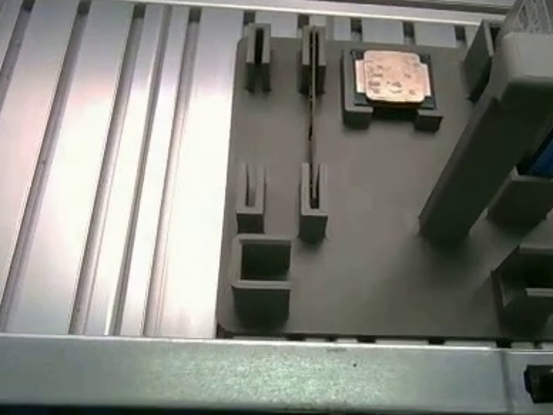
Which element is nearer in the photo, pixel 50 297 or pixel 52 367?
pixel 52 367

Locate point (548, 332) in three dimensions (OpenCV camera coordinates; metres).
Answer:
(0.157, 0.072, 0.309)

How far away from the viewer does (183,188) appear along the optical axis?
1.180 ft

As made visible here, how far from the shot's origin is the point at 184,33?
43.0cm

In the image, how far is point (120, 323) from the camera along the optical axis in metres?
0.314

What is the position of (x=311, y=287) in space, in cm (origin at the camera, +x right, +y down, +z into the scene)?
(2.0, 4.6, 32.2)

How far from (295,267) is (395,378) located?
0.655 ft

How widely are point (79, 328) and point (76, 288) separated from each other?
0.079 ft

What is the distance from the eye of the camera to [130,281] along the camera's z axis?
1.073ft

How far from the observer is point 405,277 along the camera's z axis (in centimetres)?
32.6

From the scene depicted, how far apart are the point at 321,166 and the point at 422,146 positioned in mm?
83

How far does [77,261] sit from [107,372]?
0.714ft

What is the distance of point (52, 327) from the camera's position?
0.312 meters

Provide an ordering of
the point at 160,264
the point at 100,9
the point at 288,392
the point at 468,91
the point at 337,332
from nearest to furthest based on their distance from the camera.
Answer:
the point at 288,392
the point at 337,332
the point at 160,264
the point at 468,91
the point at 100,9

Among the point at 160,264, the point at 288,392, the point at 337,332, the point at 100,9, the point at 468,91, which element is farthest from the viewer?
the point at 100,9

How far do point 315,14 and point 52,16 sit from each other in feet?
0.636

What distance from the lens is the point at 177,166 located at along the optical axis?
0.369 m

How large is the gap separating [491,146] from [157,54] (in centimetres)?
25.9

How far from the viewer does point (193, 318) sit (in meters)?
0.315

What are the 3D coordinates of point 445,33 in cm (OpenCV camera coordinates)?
(13.0, -13.3, 43.6)

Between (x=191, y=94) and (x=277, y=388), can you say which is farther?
(x=191, y=94)

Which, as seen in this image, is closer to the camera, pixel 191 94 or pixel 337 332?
pixel 337 332

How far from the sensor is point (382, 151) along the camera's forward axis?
14.61 inches
